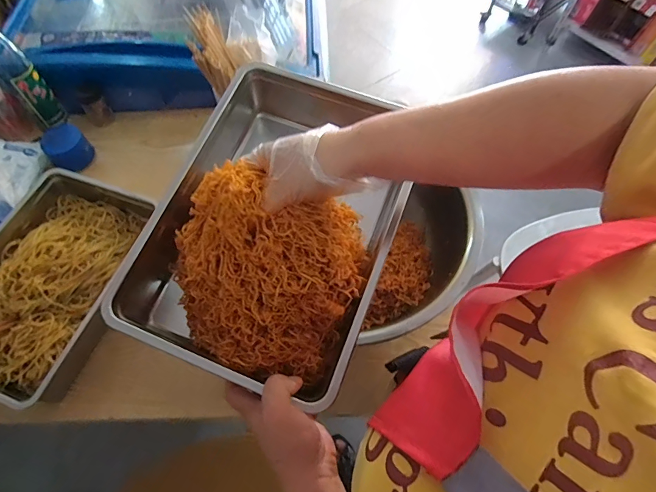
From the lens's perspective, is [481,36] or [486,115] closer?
[486,115]

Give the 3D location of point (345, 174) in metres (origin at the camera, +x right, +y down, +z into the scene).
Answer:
(0.013, -0.056, 0.310)

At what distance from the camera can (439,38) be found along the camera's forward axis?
2.305 metres

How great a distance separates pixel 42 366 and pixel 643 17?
8.251 ft

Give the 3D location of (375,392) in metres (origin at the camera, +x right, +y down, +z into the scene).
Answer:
(0.064, 0.202, 0.547)

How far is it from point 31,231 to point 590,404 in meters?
0.734

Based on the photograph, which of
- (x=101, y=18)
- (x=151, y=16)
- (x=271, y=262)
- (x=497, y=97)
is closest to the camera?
(x=497, y=97)

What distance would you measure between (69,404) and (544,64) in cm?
263.7

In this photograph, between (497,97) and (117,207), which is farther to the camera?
(117,207)

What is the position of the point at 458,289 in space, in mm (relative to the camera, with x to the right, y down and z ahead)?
(159, 54, 495)

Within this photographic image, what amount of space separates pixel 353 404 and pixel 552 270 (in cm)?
39.9

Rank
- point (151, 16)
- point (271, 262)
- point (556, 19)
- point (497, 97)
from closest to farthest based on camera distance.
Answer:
point (497, 97) < point (271, 262) < point (151, 16) < point (556, 19)

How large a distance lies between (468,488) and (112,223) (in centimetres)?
63.2

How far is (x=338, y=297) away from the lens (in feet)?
1.203

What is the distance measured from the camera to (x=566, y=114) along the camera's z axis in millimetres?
283

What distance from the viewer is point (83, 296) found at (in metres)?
0.553

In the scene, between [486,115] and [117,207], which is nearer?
[486,115]

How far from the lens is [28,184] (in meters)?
0.659

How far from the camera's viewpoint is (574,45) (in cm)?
216.8

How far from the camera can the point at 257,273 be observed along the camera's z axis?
335 mm

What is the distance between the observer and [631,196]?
0.258 m

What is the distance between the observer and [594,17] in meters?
1.919

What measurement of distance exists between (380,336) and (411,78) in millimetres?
2249
